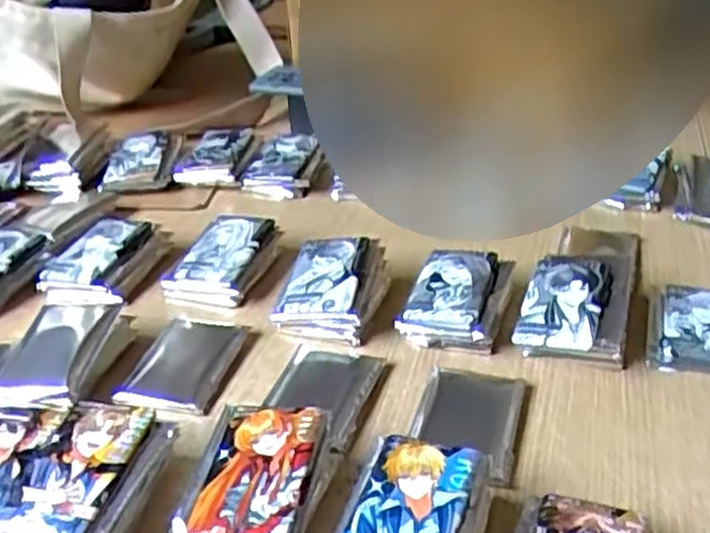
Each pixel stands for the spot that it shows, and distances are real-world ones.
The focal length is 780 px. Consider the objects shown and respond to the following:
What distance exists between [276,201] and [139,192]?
0.387ft

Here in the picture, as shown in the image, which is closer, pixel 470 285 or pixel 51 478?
pixel 51 478

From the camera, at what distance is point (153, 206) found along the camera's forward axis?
0.665 m

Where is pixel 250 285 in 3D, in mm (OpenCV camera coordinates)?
(-78, 14, 581)

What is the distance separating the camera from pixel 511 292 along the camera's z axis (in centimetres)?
57.2

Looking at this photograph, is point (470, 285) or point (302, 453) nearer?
point (302, 453)

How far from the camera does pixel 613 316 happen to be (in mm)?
524

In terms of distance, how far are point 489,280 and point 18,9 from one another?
43.7 cm

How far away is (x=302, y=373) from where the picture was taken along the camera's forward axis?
0.536m

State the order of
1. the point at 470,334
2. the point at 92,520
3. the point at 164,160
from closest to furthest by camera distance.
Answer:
1. the point at 92,520
2. the point at 470,334
3. the point at 164,160

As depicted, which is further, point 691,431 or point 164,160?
point 164,160

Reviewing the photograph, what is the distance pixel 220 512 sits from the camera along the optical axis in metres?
0.389

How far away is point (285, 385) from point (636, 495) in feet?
0.764

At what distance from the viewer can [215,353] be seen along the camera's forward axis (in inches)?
21.39

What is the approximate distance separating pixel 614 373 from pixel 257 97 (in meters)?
0.410

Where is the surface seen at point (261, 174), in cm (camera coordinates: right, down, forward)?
(-8.2, -8.1, 68.5)

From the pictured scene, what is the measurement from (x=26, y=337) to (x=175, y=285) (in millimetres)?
105

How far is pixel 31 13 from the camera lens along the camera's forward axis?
64.5cm

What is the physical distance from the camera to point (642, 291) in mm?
584

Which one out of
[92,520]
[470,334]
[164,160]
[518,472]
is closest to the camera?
[92,520]

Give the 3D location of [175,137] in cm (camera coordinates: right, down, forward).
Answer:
(-16.1, -11.6, 70.4)

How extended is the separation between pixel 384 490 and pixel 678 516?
0.541 ft

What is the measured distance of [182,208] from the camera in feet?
2.192
